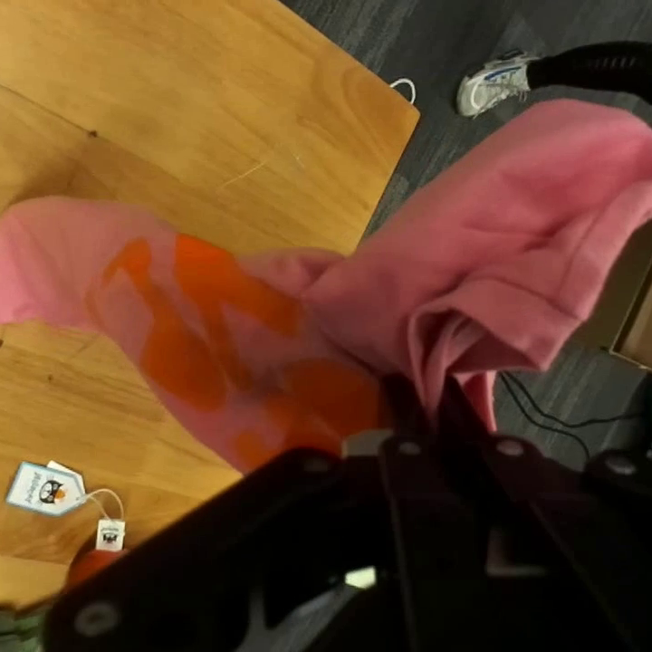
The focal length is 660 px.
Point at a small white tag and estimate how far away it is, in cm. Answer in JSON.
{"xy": [47, 492], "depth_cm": 48.6}
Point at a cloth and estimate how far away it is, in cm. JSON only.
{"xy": [264, 336], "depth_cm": 18.1}
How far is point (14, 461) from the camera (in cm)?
47.3
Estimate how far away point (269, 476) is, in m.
0.12
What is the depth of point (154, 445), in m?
0.52
